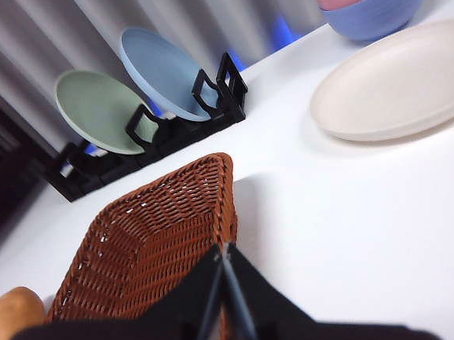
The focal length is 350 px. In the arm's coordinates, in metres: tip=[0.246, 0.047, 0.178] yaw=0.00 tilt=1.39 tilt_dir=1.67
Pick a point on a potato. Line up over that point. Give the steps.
Potato: pixel (9, 319)
Spot straight below the gripper: below the image
Gap right in the image: about -0.321 m
Gap up in the image: about 0.157 m
Image right, in the arm's axes = (cos(yaw), sin(yaw)) = (cos(0.00), sin(0.00)) = (1.000, 0.000)
Image up, in the arm's axes = (-sin(yaw), cos(yaw)) = (0.000, 1.000)
Move = gap right * image right + gap up * image up = -0.321 * (1.000, 0.000) + 0.157 * (0.000, 1.000) = (-0.321, 0.157) m
Goal = tip + move = (0.246, 0.047) + (-0.321, 0.157) = (-0.075, 0.204) m
Length of the move = sqrt((-0.321)^2 + 0.157^2) = 0.357 m
Lined up before moving (within 0.02 m)? 0.357 >= 0.02, so no
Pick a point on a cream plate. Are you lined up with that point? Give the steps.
Cream plate: pixel (398, 78)
Spot straight below the gripper: below the image
Gap right in the image: about 0.167 m
Gap up in the image: about 0.335 m
Image right, in the arm's axes = (cos(yaw), sin(yaw)) = (cos(0.00), sin(0.00)) = (1.000, 0.000)
Image up, in the arm's axes = (-sin(yaw), cos(yaw)) = (0.000, 1.000)
Move = gap right * image right + gap up * image up = 0.167 * (1.000, 0.000) + 0.335 * (0.000, 1.000) = (0.167, 0.335) m
Goal = tip + move = (0.246, 0.047) + (0.167, 0.335) = (0.413, 0.382) m
Length of the move = sqrt(0.167^2 + 0.335^2) = 0.374 m
Lined up (within 0.02 m)? 0.374 >= 0.02, so no
